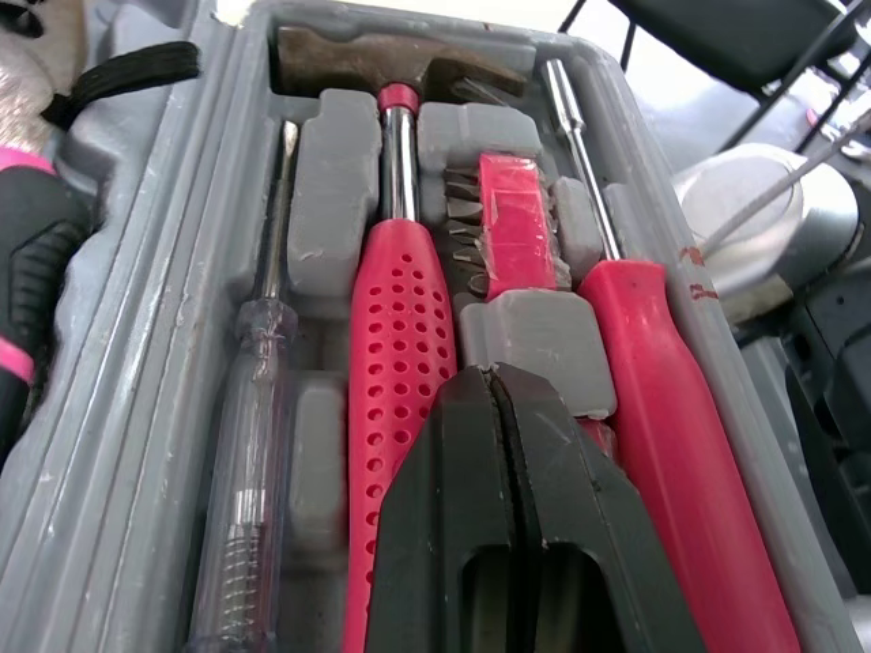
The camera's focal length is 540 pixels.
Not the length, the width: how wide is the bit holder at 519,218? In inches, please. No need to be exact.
roughly 1in
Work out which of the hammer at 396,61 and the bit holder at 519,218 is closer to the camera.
the bit holder
